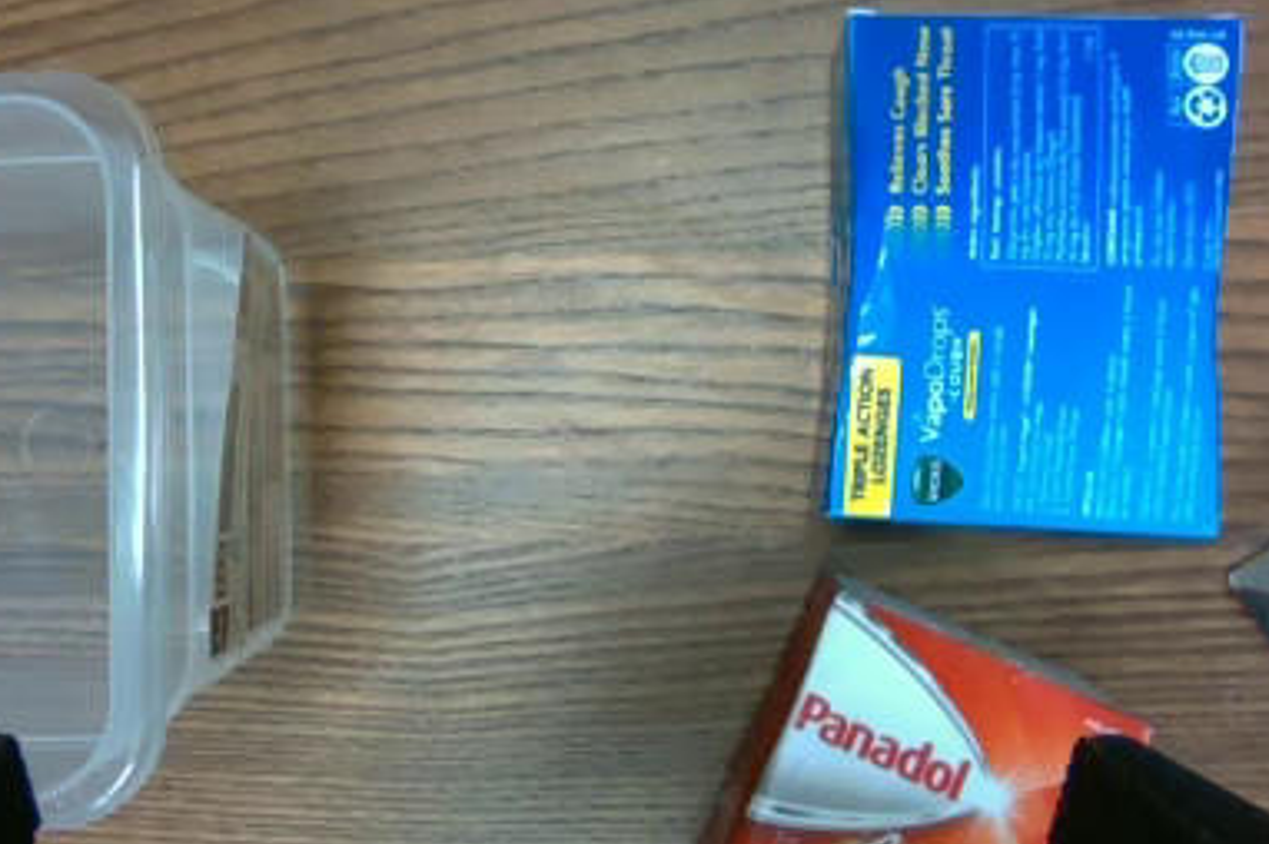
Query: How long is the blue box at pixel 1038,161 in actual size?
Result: The true length of the blue box at pixel 1038,161, not its pixel size, is 4.3 inches.
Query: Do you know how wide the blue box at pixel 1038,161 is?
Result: To grasp the blue box at pixel 1038,161, the gripper must open about 3.0 inches.
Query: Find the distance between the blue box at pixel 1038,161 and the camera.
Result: Seen from the camera, the blue box at pixel 1038,161 lies at a depth of 9.1 inches.
